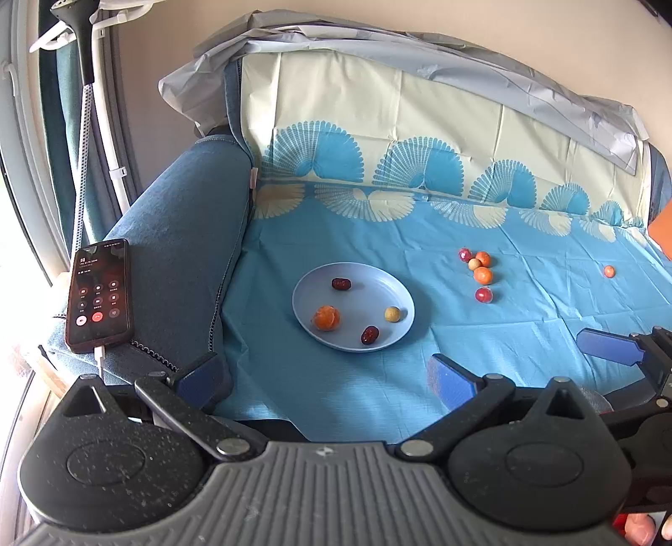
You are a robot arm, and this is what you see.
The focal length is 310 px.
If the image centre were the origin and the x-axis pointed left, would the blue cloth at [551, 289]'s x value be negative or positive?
negative
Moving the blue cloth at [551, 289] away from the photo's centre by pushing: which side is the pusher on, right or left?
left
